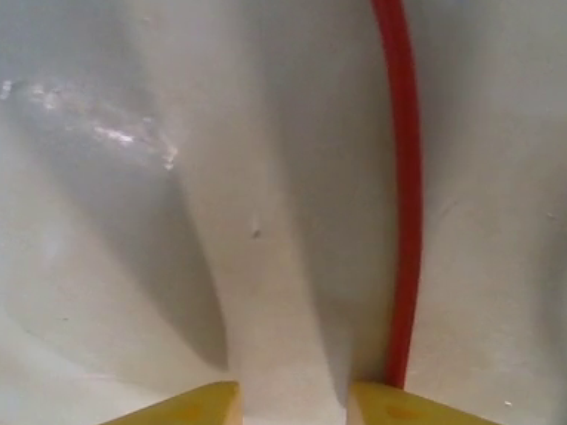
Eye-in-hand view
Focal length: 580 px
Is the separation between point (551, 188) and the camera under 10 centimeters?
Answer:
Yes.
Checking: how far is point (194, 54) from my camera right now? [cm] No need to be exact.
Answer:
7 centimeters.
Let me know the depth of point (30, 169). [cm] No need to be exact.
Answer:
8 centimeters.
Guess how far point (228, 160) is from the lens. [cm] No need to be exact.
Answer:
8 centimeters.
Check which of point (243, 385) and point (344, 104) is farther from the camera.
Answer:
Point (243, 385).
How far from the camera would you say point (316, 410) is? [cm] No need to be exact.
Answer:
10 centimeters.
